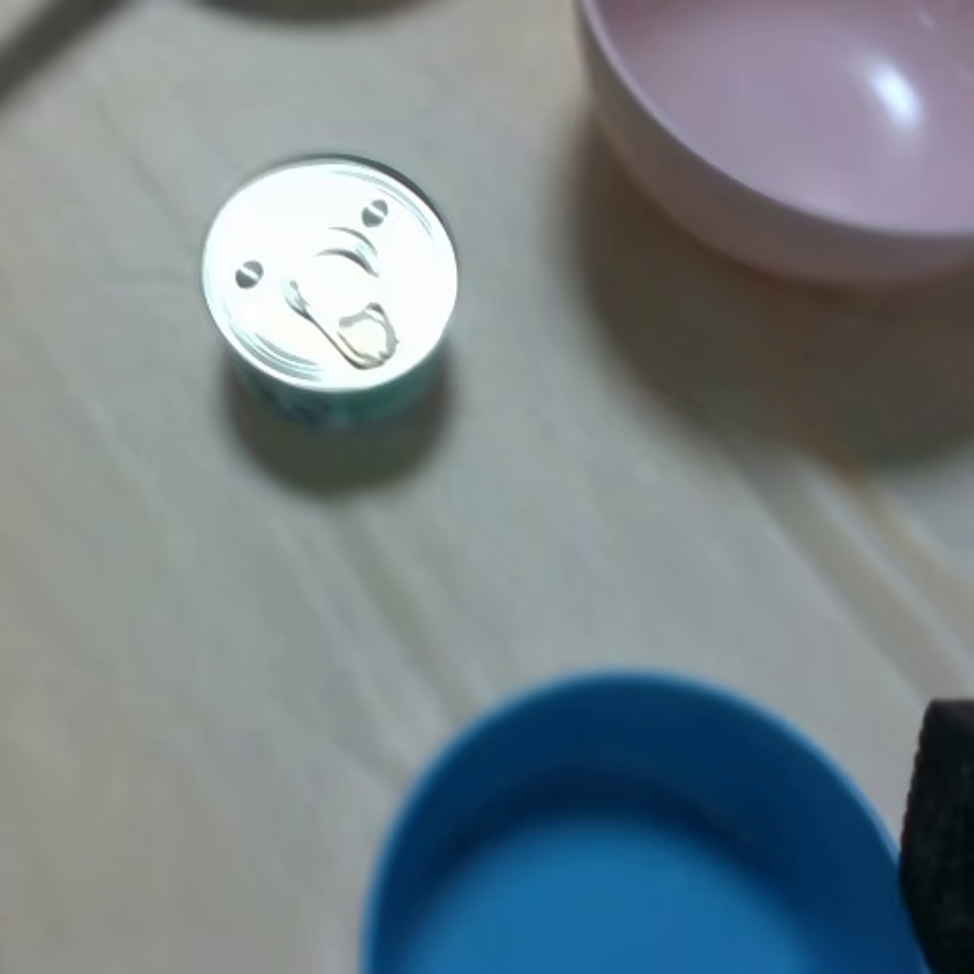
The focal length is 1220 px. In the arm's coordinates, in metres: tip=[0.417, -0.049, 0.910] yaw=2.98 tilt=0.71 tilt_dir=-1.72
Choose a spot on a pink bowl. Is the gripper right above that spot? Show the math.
Pink bowl: pixel (849, 124)
Where the gripper would land: (422, 856)
Offset right in the picture ≈ 0.129 m
Offset up in the picture ≈ 0.208 m
Picture right, in the arm's axes = (cos(yaw), sin(yaw)) = (cos(2.98), sin(2.98)) = (-0.987, 0.161)
Picture up, in the arm's axes = (-sin(yaw), cos(yaw)) = (-0.161, -0.987)
Move = offset right × picture right + offset up × picture up = 0.129 × (-0.987, 0.161) + 0.208 × (-0.161, -0.987) = (-0.161, -0.185) m
Target = tip + move = (0.417, -0.049) + (-0.161, -0.185) = (0.256, -0.234) m
Length of the move = √((-0.161)² + (-0.185)²) = 0.245 m
Lined up (within 0.02 m)? 0.245 ≥ 0.02, so no
